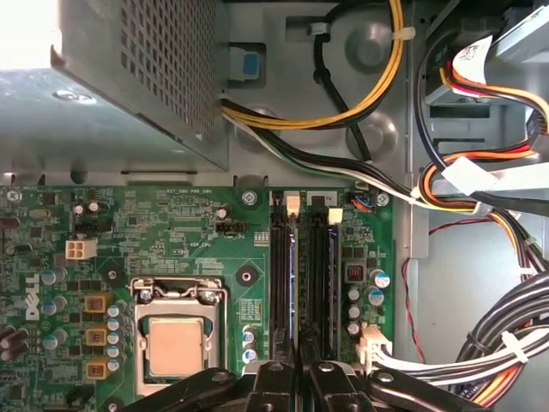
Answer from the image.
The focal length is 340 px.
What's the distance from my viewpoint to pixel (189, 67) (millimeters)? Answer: 114
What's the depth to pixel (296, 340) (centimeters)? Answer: 14.0
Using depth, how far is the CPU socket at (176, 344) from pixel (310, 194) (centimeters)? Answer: 10.8
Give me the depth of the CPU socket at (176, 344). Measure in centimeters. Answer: 18.2
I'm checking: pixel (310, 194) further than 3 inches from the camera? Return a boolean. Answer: True
